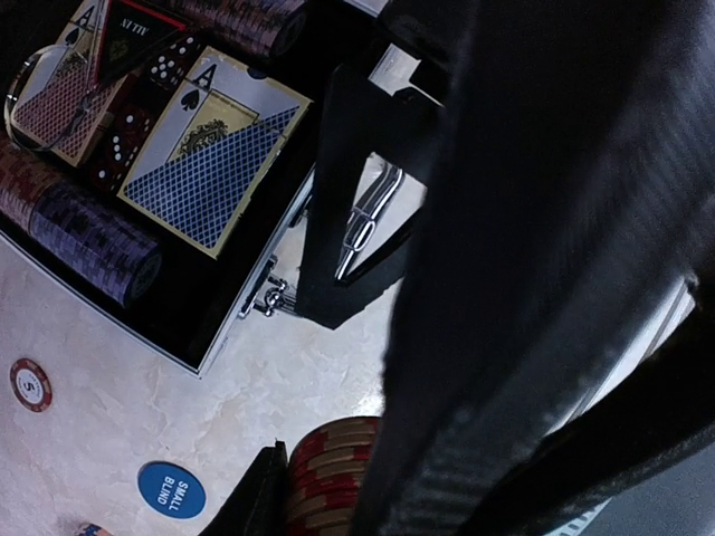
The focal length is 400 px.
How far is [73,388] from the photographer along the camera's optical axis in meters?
0.205

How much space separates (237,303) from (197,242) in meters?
0.036

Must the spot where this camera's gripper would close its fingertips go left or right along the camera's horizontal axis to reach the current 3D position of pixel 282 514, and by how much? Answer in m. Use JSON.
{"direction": "left", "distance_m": 0.017}

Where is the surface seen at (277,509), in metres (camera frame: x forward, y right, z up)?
(0.070, -0.017, -0.050)

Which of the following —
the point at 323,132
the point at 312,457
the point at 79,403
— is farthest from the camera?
the point at 79,403

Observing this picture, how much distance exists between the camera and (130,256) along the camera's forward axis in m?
0.161

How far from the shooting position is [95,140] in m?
0.171

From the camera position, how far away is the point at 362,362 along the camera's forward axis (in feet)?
0.729

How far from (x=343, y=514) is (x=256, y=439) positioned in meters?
0.179

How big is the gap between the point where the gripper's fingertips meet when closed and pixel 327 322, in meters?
0.047

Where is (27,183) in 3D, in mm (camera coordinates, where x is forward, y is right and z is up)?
(149, -170, 44)

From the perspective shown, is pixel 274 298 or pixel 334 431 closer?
pixel 334 431

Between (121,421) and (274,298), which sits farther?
(121,421)

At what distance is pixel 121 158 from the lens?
0.572 feet

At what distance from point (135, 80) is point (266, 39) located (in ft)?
0.258

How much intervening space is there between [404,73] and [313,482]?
207mm

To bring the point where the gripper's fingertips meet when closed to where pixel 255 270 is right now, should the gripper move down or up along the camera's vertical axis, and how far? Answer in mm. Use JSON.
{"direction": "up", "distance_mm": 50}

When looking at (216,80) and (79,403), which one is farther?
(79,403)

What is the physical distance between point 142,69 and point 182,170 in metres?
0.066

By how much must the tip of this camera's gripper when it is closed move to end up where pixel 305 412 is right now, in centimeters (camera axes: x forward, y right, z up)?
(12.8, -3.3, -3.5)

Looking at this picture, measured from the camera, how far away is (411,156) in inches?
4.79

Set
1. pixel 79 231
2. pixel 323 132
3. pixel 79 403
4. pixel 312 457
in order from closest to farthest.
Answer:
pixel 312 457
pixel 323 132
pixel 79 231
pixel 79 403

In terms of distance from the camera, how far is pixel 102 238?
159 mm

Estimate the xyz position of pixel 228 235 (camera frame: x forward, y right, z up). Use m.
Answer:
(0.181, -0.062, 0.016)

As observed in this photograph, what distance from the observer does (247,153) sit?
6.99 inches

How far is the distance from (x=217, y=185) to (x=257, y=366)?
4.08 inches

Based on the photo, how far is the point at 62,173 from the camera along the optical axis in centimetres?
16.6
